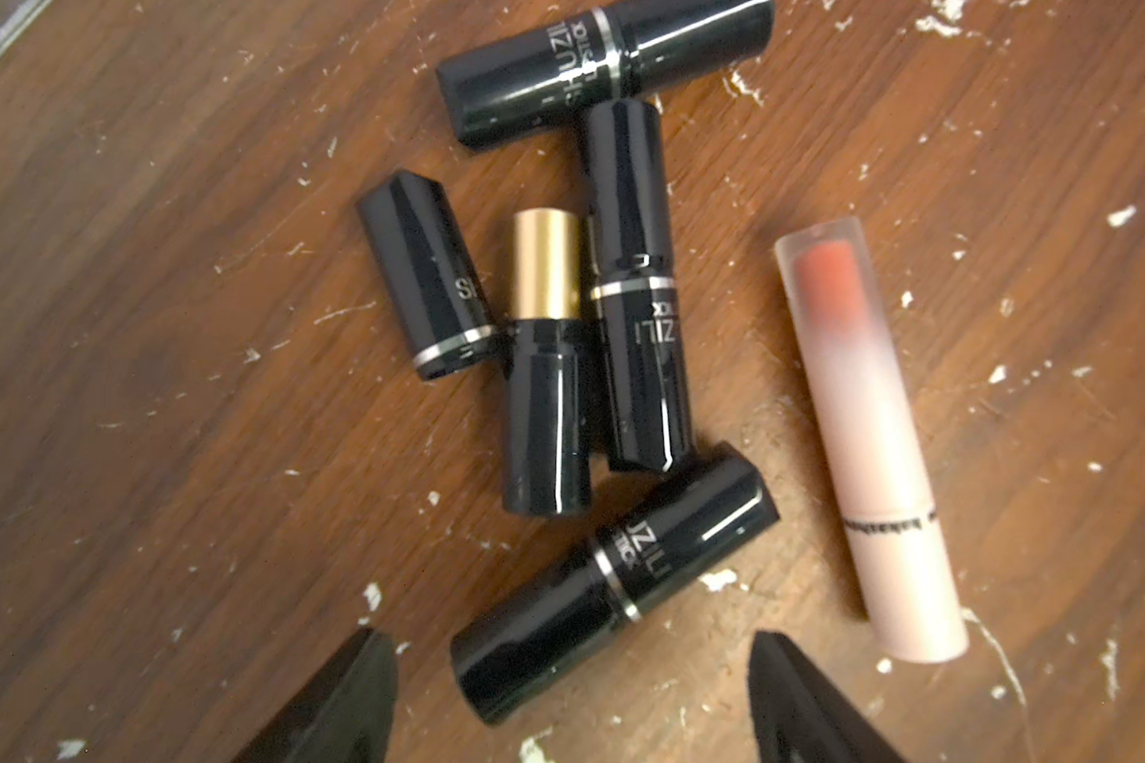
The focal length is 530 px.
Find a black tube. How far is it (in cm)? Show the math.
Pixel: (634, 294)
Edges: (589, 292), (675, 283)
Apparent size = sqrt((675 - 589)^2 + (292 - 283)^2) = 86 px
Real size ≈ 1.9 cm
Distance = focal length * real size / apparent size = 530 * 1.9 / 86 = 11.7 cm
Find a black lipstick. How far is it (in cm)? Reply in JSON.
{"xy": [697, 23], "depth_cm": 11.7}
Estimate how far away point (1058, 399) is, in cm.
13.5
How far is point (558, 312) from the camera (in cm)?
11.8
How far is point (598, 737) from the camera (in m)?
0.129
